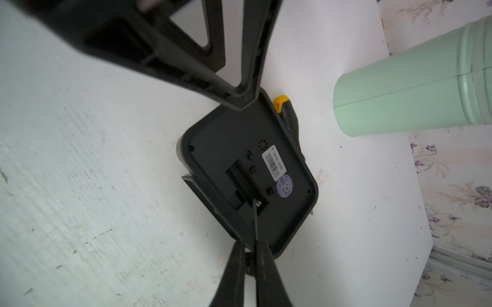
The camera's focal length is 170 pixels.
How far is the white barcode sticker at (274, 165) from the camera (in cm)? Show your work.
Physical size: about 3.1 cm
Edges: (267, 149), (280, 176)
Size in pixels = sqrt((280 - 267)^2 + (176 - 149)^2) = 30 px
Distance from the camera = focal length * physical size / size in pixels = 170 * 3.1 / 30 = 17.6 cm
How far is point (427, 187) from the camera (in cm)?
49.4
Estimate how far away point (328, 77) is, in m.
0.282
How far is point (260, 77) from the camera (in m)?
0.090
